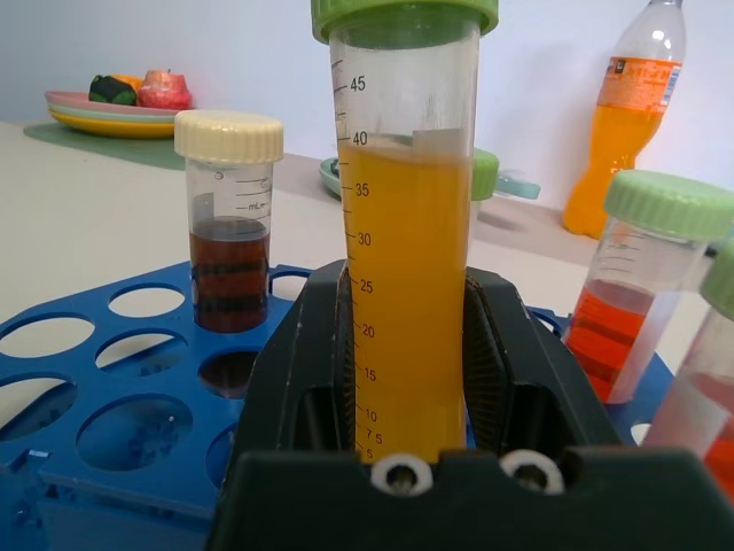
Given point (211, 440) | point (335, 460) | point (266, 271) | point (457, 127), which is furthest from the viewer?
point (266, 271)

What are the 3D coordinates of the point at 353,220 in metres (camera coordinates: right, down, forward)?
(-0.002, -0.010, 0.089)

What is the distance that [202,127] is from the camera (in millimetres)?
136

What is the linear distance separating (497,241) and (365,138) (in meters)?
0.40

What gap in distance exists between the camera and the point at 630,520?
0.05 m

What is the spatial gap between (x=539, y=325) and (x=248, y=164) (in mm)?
102

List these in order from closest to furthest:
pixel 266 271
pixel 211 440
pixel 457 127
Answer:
pixel 457 127 < pixel 211 440 < pixel 266 271

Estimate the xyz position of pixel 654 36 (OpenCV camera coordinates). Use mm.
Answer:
(282, -230, 438)

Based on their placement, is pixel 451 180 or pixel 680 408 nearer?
pixel 451 180

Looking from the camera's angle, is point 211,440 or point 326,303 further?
point 211,440

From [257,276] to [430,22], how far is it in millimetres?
108

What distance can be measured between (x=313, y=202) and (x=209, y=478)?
0.40 metres

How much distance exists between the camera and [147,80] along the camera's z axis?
27.96 inches

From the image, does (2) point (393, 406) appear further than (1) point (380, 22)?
Yes

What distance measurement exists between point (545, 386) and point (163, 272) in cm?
17.7

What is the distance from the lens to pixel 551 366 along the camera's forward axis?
0.07 m

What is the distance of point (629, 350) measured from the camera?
0.16 meters

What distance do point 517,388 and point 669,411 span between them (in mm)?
90

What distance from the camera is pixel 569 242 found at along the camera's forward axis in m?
0.49

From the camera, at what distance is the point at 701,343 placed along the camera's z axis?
0.12m

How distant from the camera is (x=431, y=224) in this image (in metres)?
0.08

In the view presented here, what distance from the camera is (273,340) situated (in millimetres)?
73

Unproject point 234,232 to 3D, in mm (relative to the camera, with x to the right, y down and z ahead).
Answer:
(-42, -14, 151)
